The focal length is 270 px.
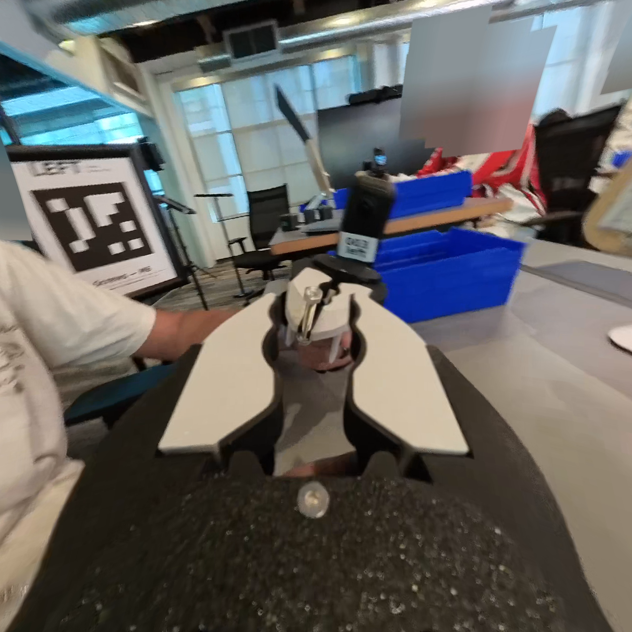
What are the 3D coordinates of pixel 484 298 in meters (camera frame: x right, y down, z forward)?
(0.274, -0.028, 0.432)

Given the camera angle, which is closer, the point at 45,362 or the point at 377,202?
the point at 377,202

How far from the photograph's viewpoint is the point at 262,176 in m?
4.783

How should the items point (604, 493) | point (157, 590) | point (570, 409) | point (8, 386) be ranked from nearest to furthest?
1. point (157, 590)
2. point (604, 493)
3. point (570, 409)
4. point (8, 386)

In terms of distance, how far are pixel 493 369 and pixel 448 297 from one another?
143 mm

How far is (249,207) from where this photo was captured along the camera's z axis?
2.622 metres

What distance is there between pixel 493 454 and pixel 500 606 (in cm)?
2.8

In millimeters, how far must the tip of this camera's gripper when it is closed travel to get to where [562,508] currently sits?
228

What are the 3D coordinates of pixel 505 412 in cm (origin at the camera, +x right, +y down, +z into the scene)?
(18.6, 9.5, 26.0)

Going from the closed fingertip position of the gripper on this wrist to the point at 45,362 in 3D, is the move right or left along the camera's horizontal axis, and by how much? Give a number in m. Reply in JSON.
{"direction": "left", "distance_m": 0.381}

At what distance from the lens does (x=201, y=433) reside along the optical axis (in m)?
0.064

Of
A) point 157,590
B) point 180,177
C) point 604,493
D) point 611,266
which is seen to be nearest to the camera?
point 157,590

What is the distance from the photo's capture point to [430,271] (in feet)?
1.292

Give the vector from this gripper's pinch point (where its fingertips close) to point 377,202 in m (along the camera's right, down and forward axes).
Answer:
(0.057, -0.095, 0.102)

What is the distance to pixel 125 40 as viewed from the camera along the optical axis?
3.526 meters

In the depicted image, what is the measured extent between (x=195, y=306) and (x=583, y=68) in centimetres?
669.3

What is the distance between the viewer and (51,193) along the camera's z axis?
48.4cm

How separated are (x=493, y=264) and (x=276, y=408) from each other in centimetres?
44.1

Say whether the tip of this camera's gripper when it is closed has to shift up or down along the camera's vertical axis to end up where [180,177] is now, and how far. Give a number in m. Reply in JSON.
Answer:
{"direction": "up", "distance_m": 2.260}

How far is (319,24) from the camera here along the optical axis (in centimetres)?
339.6

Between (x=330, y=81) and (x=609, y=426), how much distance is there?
5540 millimetres

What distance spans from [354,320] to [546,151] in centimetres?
188.3

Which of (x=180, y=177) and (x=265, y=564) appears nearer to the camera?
(x=265, y=564)

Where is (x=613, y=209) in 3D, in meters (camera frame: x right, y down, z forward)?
(0.332, -0.119, 0.296)

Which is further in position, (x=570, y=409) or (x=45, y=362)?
(x=45, y=362)

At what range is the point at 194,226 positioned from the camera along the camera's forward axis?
462.3 cm

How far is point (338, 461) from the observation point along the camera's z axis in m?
0.246
